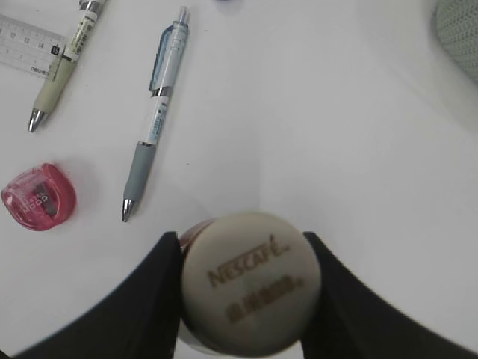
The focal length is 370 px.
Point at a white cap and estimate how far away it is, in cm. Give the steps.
Location: (251, 283)
Opposite edges: (181, 284), (320, 284)
Size in pixels = 320 - 181 = 139 px
Actual size: about 3.3 cm
Distance from the camera = focal length * actual size / size in pixels = 370 * 3.3 / 139 = 8.8 cm
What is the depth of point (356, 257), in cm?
26.4
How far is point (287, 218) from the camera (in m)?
0.262
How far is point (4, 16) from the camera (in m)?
0.248
